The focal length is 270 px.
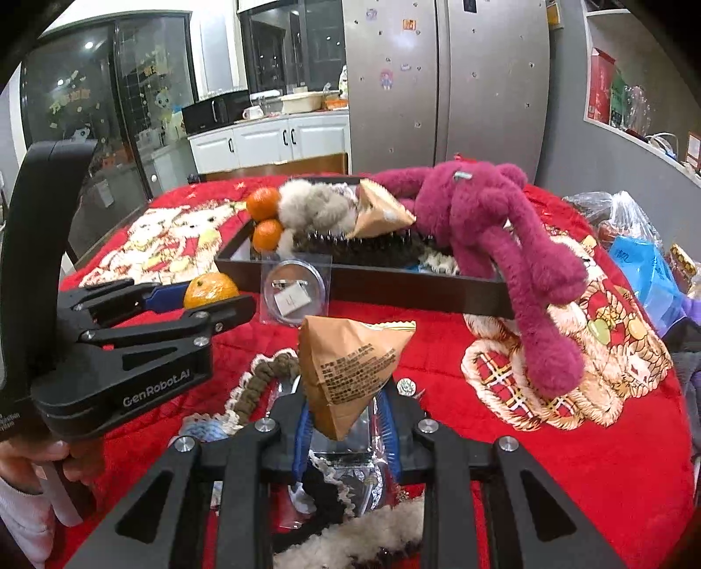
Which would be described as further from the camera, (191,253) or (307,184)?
(191,253)

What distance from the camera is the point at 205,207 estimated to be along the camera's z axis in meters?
0.412

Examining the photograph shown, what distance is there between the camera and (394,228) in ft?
0.714

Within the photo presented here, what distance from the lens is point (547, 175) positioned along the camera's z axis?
0.868m

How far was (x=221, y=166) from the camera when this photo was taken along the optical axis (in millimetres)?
1676

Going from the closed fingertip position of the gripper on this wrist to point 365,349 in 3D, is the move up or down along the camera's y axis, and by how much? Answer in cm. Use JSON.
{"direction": "up", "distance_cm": 2.0}

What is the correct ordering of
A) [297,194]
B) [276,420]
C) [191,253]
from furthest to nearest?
1. [191,253]
2. [297,194]
3. [276,420]

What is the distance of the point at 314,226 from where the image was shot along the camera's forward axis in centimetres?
25.9

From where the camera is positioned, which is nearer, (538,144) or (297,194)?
(297,194)

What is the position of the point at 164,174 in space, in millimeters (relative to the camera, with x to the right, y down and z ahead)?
(-1415, -998, 1586)

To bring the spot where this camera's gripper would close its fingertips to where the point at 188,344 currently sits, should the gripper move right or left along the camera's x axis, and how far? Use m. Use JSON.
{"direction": "left", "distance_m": 0.066}

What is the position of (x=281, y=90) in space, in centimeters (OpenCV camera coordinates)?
(-48.7, -162.9, 156.0)

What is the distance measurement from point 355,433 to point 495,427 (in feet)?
0.303

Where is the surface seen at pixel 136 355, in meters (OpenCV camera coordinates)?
(-0.082, 0.021, 0.081)

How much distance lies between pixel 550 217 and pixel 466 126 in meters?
0.844

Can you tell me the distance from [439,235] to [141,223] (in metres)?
0.530

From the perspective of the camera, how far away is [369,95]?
0.887 metres

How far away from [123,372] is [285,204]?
22.0 cm

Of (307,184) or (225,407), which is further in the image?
(307,184)

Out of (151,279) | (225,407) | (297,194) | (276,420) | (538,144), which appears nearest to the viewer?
(276,420)

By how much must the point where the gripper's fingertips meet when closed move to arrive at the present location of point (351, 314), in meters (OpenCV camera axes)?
(0.004, -0.026, 0.091)

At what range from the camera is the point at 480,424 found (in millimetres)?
146

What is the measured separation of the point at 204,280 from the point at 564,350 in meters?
0.239

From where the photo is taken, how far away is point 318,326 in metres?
0.087

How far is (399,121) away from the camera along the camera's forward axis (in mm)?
947

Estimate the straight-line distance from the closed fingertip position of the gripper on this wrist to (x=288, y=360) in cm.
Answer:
6.3

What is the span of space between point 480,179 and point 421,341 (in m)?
0.140
